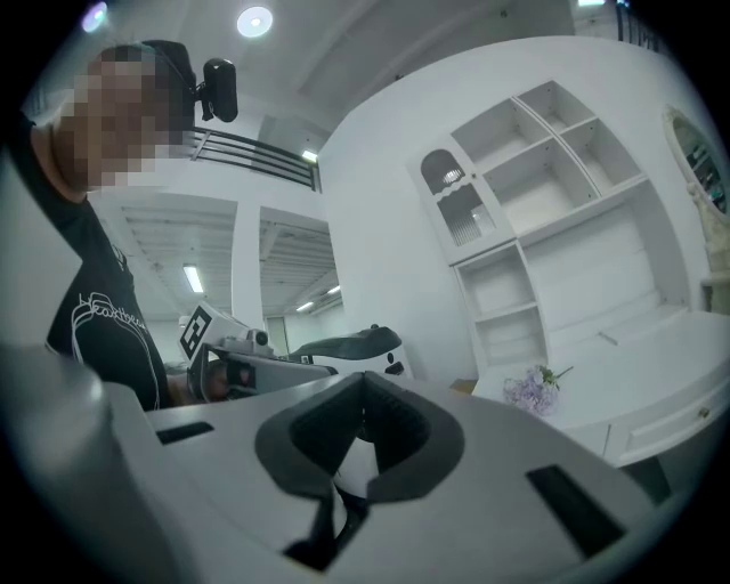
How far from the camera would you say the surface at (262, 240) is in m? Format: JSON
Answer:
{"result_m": 1.90}
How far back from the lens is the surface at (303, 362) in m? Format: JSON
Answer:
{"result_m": 0.82}
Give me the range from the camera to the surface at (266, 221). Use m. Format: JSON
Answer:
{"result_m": 1.62}
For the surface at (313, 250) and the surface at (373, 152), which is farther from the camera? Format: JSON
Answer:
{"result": "surface at (313, 250)"}
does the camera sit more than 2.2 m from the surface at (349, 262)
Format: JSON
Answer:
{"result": false}
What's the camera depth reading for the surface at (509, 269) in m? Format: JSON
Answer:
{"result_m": 0.70}
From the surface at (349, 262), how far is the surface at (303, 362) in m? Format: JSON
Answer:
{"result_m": 0.99}
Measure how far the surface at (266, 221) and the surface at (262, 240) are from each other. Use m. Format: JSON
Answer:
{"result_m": 0.37}
